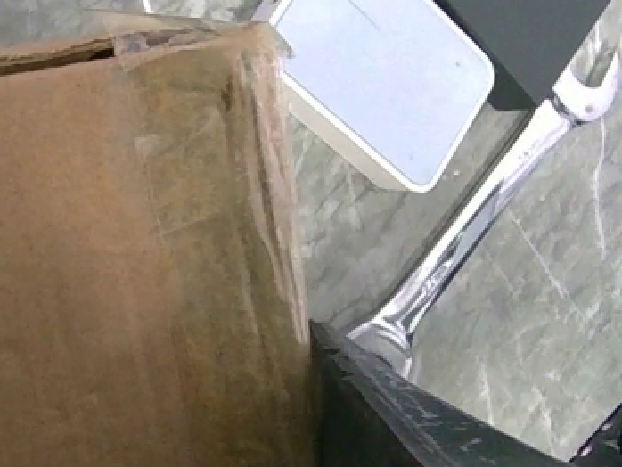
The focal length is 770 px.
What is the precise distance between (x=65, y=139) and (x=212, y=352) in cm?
3.8

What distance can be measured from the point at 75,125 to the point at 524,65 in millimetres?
295

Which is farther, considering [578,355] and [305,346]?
[578,355]

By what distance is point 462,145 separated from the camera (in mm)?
384

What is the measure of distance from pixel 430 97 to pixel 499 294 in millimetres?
117

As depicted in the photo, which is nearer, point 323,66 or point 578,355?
point 323,66

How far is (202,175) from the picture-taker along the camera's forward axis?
11.2cm

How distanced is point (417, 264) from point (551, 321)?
9.5 centimetres

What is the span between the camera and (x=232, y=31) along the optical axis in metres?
0.114

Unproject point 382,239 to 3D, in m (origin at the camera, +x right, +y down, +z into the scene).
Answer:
(0.030, 0.003, 0.364)

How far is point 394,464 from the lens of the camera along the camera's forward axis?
3.76 inches

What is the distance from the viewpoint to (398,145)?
336mm

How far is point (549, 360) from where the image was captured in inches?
16.91

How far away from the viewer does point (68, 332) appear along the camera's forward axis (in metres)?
0.106

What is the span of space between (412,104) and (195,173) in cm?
23.8

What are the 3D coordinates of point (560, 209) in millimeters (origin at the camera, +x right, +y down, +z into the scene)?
(123, -12, 422)

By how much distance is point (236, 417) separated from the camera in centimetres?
11.7

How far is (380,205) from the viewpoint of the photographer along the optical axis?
36.2cm

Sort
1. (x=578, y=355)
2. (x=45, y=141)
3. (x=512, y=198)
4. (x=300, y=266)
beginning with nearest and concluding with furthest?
(x=45, y=141) < (x=300, y=266) < (x=512, y=198) < (x=578, y=355)

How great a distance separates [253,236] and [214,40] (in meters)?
0.029

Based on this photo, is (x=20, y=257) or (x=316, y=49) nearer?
(x=20, y=257)

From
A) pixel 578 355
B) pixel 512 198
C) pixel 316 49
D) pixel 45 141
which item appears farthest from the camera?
pixel 578 355

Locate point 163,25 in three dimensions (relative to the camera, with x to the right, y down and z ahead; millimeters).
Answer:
(-22, -31, 113)
